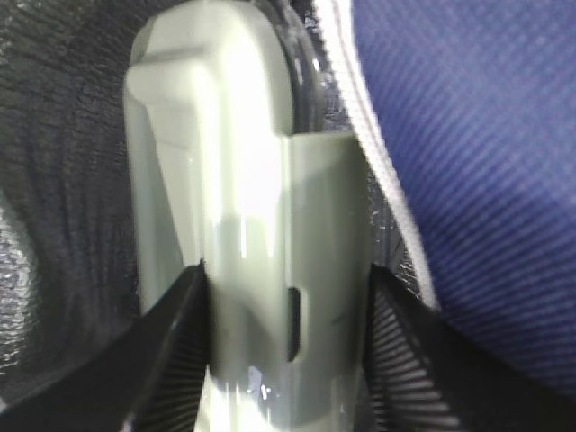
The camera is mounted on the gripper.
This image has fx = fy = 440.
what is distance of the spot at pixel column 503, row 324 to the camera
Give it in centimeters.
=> 8
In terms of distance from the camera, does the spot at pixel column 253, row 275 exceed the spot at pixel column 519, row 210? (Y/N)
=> Y
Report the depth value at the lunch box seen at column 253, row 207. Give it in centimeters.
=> 9
